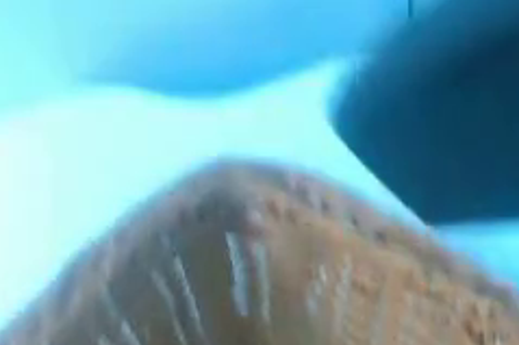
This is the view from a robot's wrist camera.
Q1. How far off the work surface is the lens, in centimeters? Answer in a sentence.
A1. The camera is 35.6cm above the work surface.

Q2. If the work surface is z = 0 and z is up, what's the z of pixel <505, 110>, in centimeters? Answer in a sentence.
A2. Pixel <505, 110> is 25.0cm above the work surface.

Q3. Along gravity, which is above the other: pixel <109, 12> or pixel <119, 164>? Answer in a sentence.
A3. The one that's higher is pixel <109, 12>.

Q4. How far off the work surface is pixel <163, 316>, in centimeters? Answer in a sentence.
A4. Pixel <163, 316> is 4.1cm above the work surface.

